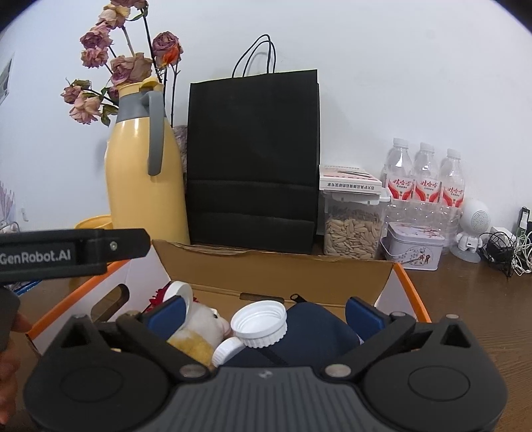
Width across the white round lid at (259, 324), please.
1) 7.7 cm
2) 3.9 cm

2)

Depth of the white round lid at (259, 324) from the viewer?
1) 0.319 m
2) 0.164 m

2)

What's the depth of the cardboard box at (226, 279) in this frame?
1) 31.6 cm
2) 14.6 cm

1)

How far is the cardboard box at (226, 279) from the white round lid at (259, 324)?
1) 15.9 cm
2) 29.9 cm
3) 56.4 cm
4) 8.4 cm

1)

